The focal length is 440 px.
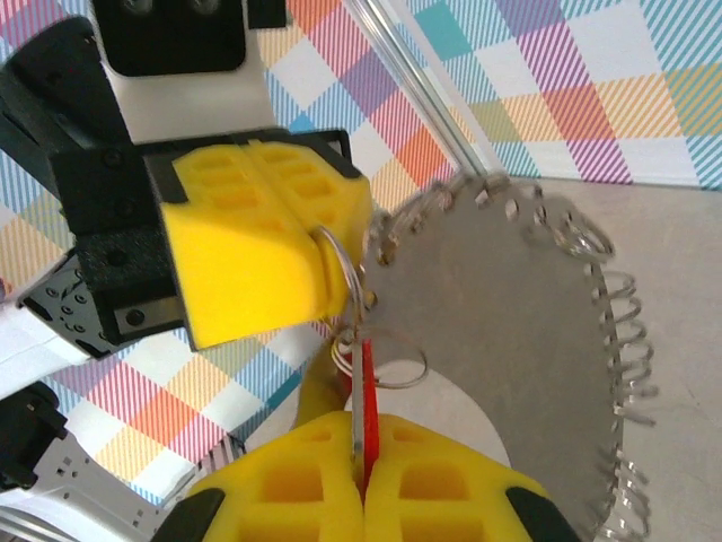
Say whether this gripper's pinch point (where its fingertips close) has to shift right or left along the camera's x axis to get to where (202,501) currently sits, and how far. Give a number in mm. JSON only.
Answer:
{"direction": "left", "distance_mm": 23}

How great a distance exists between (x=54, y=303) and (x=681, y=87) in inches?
24.17

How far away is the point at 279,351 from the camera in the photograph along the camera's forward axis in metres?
0.865

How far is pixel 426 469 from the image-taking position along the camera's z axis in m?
0.071

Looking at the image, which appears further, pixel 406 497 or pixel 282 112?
pixel 282 112

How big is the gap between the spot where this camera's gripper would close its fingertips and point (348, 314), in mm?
26

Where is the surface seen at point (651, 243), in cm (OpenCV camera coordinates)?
(36.5, -3.6, 54.1)

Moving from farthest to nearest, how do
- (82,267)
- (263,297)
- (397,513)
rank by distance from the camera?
1. (82,267)
2. (263,297)
3. (397,513)

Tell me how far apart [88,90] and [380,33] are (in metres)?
0.700

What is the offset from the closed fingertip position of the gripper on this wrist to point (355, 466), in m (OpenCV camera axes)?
(-0.001, -0.005, -0.023)

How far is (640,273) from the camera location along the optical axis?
20.58 inches

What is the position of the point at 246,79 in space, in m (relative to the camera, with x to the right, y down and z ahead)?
(-0.037, -0.064, 0.147)

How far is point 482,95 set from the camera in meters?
0.743

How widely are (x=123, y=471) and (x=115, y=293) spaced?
0.814 metres

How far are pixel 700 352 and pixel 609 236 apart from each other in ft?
0.700

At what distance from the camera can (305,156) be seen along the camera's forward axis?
12.3cm

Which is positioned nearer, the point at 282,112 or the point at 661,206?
the point at 661,206

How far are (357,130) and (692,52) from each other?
0.508 m

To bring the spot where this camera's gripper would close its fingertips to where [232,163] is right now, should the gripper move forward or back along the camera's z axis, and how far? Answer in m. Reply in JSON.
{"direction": "forward", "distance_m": 0.025}

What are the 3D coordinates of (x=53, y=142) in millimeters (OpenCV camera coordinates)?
(-131, -56, 190)

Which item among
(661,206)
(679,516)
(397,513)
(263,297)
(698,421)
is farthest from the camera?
(661,206)

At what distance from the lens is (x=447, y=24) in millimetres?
674

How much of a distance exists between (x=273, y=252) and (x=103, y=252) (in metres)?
0.086

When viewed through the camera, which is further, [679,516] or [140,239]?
[679,516]

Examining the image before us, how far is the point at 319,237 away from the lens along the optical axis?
87mm

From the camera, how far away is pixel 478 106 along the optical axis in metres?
0.772

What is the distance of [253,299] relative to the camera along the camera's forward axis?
3.54 inches
